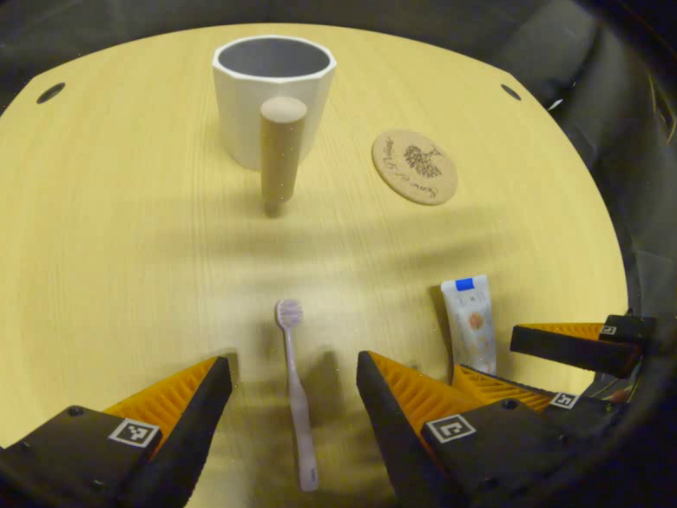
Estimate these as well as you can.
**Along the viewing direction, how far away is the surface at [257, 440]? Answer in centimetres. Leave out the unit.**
14.8

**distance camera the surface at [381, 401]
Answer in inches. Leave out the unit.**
4.1

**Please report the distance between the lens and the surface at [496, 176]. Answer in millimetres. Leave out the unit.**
295

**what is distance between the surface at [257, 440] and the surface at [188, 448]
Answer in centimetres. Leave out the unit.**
11.0

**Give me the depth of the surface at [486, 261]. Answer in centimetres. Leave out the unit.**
24.4

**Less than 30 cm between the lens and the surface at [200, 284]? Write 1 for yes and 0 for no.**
1

